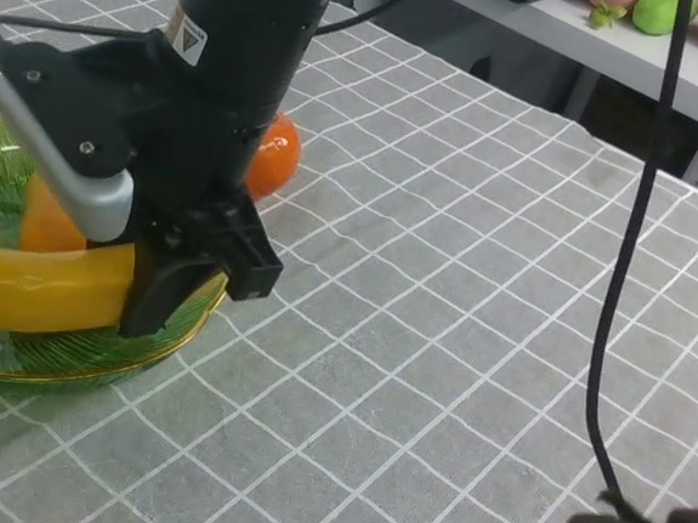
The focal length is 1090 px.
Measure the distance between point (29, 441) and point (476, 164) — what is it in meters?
0.508

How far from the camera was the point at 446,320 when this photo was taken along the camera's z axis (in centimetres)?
73.3

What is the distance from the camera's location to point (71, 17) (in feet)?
3.124

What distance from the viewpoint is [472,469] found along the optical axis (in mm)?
618

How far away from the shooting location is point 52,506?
1.682 ft

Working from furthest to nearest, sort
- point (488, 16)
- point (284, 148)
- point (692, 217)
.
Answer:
point (488, 16) > point (692, 217) > point (284, 148)

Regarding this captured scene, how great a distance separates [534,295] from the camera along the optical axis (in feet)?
2.590

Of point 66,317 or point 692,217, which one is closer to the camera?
point 66,317

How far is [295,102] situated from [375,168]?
107 mm

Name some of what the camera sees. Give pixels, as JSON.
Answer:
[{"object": "mango", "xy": [47, 220]}]

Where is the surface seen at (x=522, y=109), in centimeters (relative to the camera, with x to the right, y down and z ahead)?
(15.9, -14.0, 105.4)

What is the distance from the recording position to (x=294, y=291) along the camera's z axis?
0.711 metres

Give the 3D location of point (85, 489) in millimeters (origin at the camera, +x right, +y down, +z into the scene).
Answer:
(-130, 113, 527)

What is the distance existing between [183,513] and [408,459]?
14.0 cm

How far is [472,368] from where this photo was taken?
69.8cm

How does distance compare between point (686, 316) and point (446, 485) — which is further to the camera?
point (686, 316)

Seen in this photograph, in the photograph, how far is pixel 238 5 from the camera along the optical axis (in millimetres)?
427

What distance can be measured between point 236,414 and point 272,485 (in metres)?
0.053
